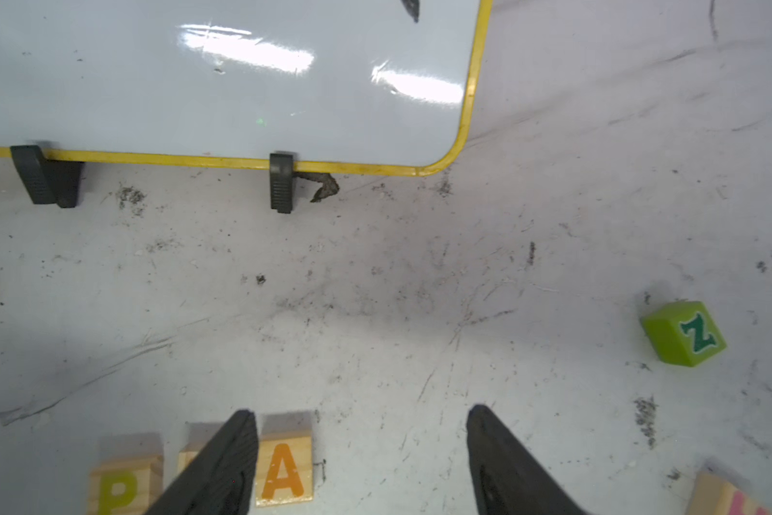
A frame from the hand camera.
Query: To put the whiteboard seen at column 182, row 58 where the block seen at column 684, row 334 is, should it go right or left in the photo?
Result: Right.
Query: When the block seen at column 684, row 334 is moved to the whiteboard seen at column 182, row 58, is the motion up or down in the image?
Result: Up.
